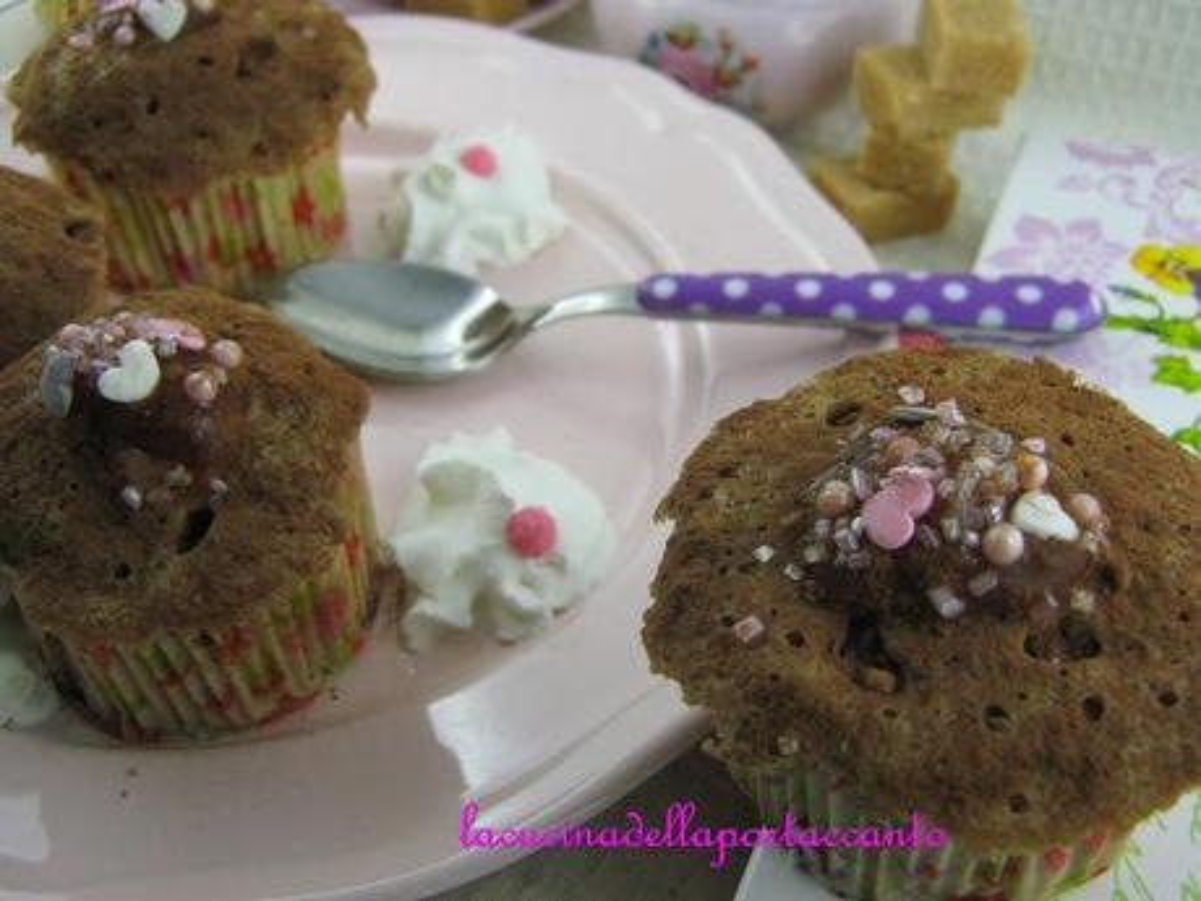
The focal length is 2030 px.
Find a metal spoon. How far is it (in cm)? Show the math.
Location: (486, 325)
Edges: (275, 309), (1090, 301)
Size in pixels = sqrt((1090 - 275)^2 + (309 - 301)^2) = 815 px
Physical size ≈ 14.4 cm
Depth = focal length * physical size / size in pixels = 2030 * 14.4 / 815 = 35.9 cm
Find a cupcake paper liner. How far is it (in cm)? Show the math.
Location: (915, 863)
Edges: (737, 779), (1108, 868)
Size in pixels = sqrt((1108 - 737)^2 + (868 - 779)^2) = 382 px
Physical size ≈ 5.1 cm
Depth = focal length * physical size / size in pixels = 2030 * 5.1 / 382 = 27.1 cm
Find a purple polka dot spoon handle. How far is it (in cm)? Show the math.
Location: (883, 304)
Edges: (638, 293), (1097, 309)
Size in pixels = sqrt((1097 - 638)^2 + (309 - 293)^2) = 459 px
Physical size ≈ 7.8 cm
Depth = focal length * physical size / size in pixels = 2030 * 7.8 / 459 = 34.5 cm
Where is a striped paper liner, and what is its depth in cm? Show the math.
Location: (233, 654)
Edges: (92, 714), (372, 588)
Size in pixels = sqrt((372 - 92)^2 + (714 - 588)^2) = 307 px
Physical size ≈ 4.6 cm
Depth = focal length * physical size / size in pixels = 2030 * 4.6 / 307 = 30.4 cm
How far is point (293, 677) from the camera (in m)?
0.31
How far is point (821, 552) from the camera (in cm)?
26.6
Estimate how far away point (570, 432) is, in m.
0.35
